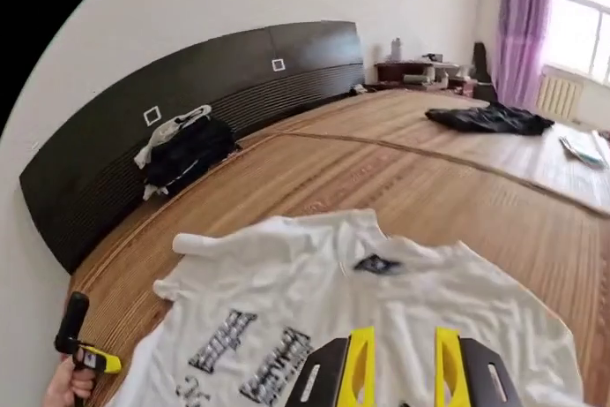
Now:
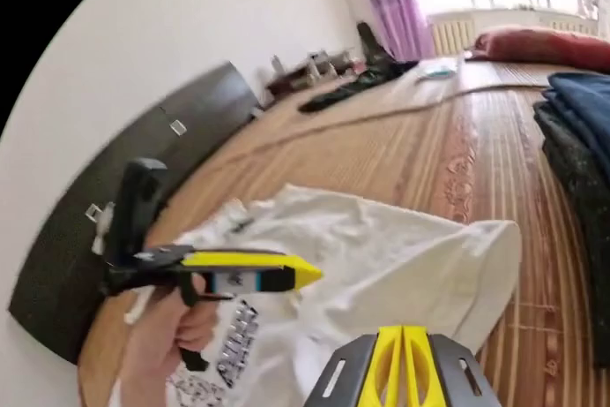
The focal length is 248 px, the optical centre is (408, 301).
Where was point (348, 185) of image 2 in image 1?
[553, 295]
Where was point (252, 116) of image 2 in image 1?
[353, 92]
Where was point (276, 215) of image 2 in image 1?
[453, 281]
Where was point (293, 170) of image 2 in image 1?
[460, 215]
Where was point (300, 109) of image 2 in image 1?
[427, 117]
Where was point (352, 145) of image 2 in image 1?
[533, 223]
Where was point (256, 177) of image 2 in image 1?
[393, 186]
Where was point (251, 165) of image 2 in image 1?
[378, 162]
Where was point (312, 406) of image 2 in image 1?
on the gripper
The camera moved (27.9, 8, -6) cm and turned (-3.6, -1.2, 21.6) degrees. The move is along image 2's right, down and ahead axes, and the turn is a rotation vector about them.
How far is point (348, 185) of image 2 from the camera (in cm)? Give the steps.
In image 1: (553, 295)
Lens distortion: too large to triangulate
Depth ≈ 36.1 cm
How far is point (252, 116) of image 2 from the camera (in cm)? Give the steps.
In image 1: (353, 92)
Lens distortion: too large to triangulate
Depth ≈ 135.2 cm
